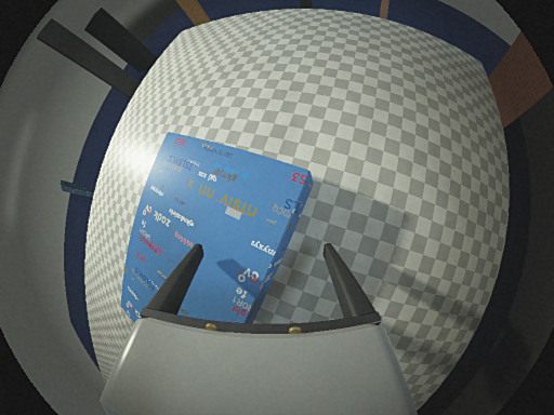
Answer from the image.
Prompt: Is it pixel column 227, row 74 or the book at column 219, row 217 that's farther from the camera?
[A] pixel column 227, row 74 [B] the book at column 219, row 217
Response: [A]

Prompt: Camera-wise, pixel column 194, row 159 or pixel column 234, row 83, which is closer?
[A] pixel column 194, row 159 [B] pixel column 234, row 83
Response: [A]

Prompt: Would you say pixel column 364, row 93 lies more than 8 centimeters from where the camera is?
[A] No [B] Yes
Response: [B]

Prompt: What's the range from the camera to pixel column 165, row 255?
[A] 4.8 centimeters [B] 14.7 centimeters [C] 8.4 centimeters [D] 2.8 centimeters
Response: [B]

Prompt: How far back from the lens is pixel column 202, row 177?
[A] 14.6 centimeters [B] 9.9 centimeters [C] 31.6 centimeters [D] 21.4 centimeters
Response: [A]

Prompt: How far do you reckon the book at column 219, row 217 is from pixel column 227, row 74?
[A] 20.3 centimeters [B] 9.5 centimeters [C] 43.7 centimeters [D] 4.4 centimeters
Response: [A]

Prompt: I'd like to know the distance between pixel column 165, row 255 and pixel column 202, row 177.
[A] 3.8 centimeters [B] 8.0 centimeters
Response: [B]

